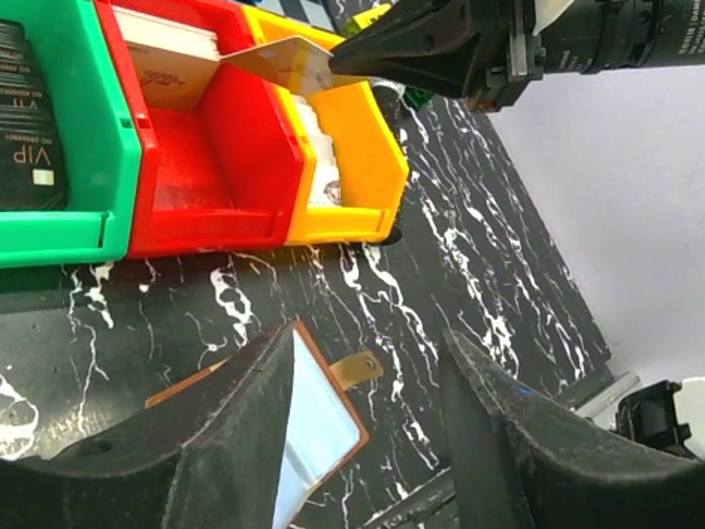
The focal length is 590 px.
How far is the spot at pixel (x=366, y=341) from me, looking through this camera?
48.7 centimetres.
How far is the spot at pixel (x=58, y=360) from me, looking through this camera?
32.0 centimetres.
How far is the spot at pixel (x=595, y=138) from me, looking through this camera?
80.5 centimetres.
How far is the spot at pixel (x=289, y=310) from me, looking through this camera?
44.6 centimetres.
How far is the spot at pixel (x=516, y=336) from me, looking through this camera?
64.7 centimetres.
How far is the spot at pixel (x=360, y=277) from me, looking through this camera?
51.9 centimetres.
